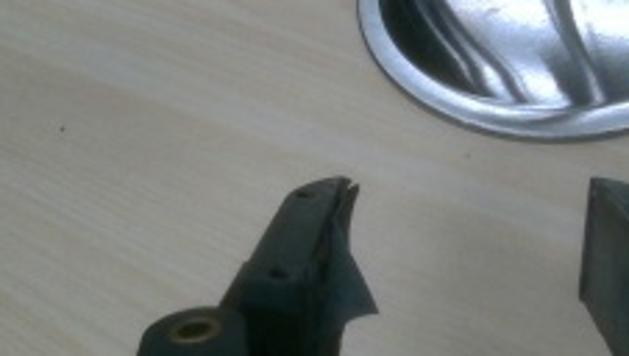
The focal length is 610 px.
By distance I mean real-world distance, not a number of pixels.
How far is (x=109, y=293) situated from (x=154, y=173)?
0.152 feet

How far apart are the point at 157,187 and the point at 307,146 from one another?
59 mm

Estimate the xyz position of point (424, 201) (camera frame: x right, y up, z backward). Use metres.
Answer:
(0.035, -0.007, -0.188)

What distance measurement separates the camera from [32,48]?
30.3 centimetres

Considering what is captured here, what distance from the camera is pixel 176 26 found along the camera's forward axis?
0.274m

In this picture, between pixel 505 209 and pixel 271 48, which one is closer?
pixel 505 209

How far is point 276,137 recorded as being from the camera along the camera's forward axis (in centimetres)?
22.3

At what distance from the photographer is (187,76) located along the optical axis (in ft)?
0.841

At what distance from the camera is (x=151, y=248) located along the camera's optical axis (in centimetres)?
21.9

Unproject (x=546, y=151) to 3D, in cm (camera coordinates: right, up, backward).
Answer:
(7.2, 0.8, -18.0)

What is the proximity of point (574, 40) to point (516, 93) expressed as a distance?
25 mm

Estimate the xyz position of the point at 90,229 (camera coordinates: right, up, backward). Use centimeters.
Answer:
(-8.0, -1.9, -23.5)

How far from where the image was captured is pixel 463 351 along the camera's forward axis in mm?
161

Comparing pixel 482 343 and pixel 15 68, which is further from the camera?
pixel 15 68

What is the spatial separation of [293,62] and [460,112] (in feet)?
0.246

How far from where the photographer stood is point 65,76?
28.5 centimetres

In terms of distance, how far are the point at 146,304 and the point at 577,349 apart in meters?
0.136

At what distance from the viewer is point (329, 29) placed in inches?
9.46

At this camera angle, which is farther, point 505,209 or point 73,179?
point 73,179

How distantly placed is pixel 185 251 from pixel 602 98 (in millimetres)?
145

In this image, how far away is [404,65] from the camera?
208 millimetres
